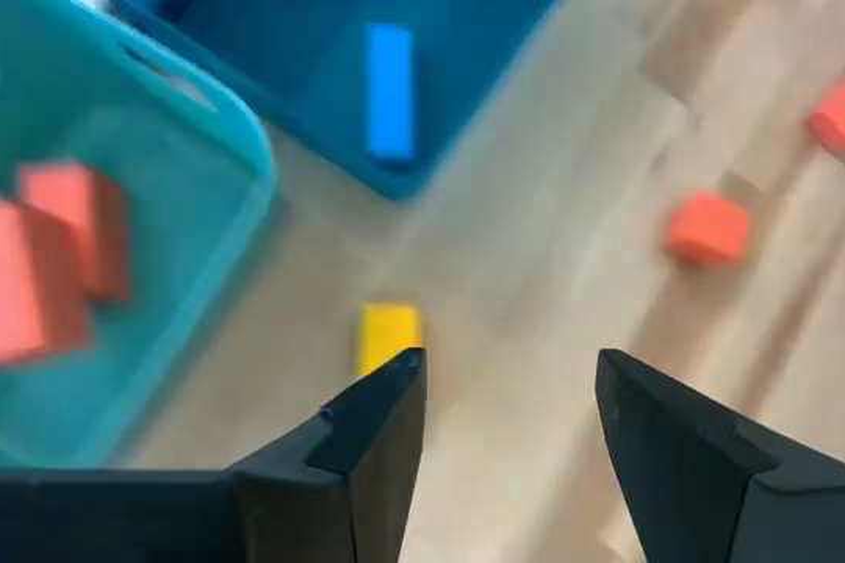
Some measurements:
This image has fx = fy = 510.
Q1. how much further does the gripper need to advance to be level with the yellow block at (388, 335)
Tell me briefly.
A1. 13.9cm forward.

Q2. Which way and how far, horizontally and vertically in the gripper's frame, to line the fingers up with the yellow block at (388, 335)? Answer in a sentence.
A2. Move 5.5cm left and 5.7cm down.

